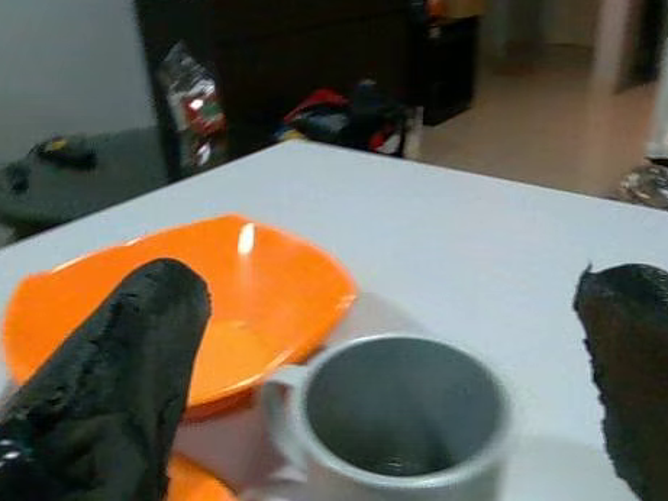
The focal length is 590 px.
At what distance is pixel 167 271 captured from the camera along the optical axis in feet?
0.29

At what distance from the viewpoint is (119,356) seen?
0.229 feet

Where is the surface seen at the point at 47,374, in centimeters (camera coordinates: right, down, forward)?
(-3.1, 1.3, 6.5)

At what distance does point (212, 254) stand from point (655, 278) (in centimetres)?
37.9

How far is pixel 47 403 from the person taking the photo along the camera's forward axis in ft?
0.20

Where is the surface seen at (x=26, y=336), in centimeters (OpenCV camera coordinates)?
(-17.1, 4.8, 33.2)

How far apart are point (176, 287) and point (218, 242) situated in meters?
0.35

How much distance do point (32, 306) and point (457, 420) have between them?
25.6 centimetres

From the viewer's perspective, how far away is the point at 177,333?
0.09 metres

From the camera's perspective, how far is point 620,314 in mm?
83

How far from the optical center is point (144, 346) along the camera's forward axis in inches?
2.95

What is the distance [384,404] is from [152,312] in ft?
0.66

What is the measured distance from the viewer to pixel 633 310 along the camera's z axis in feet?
0.26

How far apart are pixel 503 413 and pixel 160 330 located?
181 mm

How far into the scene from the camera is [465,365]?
24.8cm

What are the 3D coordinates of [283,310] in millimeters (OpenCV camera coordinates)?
(-34, 41, 401)

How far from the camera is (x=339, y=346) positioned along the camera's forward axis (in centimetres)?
25.1

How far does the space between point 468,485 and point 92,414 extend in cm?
16.9
